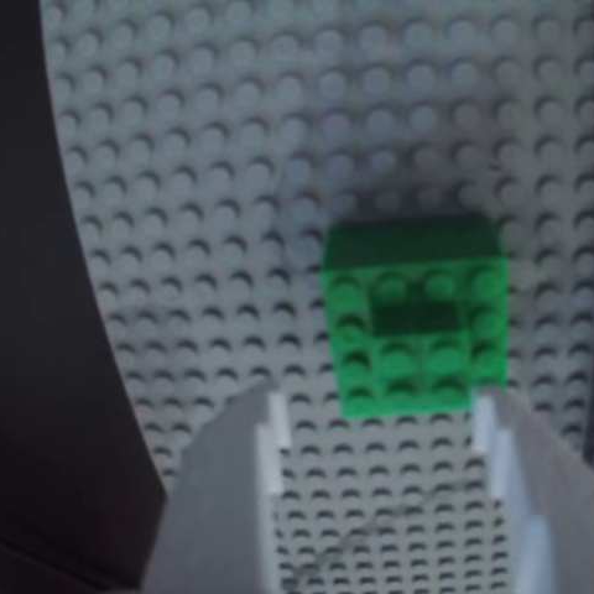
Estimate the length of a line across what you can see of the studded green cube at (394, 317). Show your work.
Physical span ≈ 6.2 cm
Endpoints: (328, 322), (506, 311)
Span in the image = sqrt((506 - 328)^2 + (322 - 311)^2) = 178 px
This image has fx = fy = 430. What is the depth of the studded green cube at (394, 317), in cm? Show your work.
Depth = focal length * physical span / span in the image = 430 * 6.2 / 178 = 15.0 cm
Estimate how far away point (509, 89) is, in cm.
14.4
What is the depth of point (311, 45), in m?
0.141
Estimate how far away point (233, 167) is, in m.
0.158
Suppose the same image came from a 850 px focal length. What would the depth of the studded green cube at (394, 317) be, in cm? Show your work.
Depth = focal length * physical span / span in the image = 850 * 6.2 / 178 = 29.6 cm
